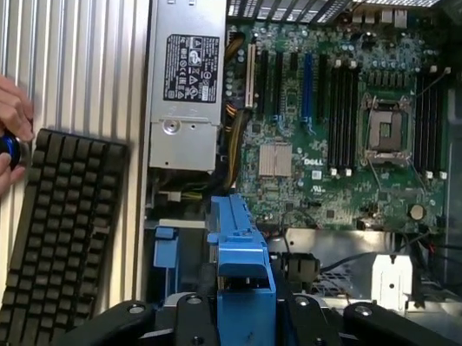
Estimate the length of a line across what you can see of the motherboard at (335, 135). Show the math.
Real span ≈ 28.9 cm
Opposite edges: (333, 228), (338, 26)
Span in the image = √((338 - 333)² + (228 - 26)²) = 202 px
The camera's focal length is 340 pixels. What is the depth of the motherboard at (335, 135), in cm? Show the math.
Depth = focal length · real span / span in the image = 340 · 28.9 / 202 = 48.6 cm
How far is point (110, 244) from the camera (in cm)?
48.3
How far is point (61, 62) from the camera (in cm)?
49.5
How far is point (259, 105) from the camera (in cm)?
47.8
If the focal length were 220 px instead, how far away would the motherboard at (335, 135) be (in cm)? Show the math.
Depth = focal length · real span / span in the image = 220 · 28.9 / 202 = 31.5 cm
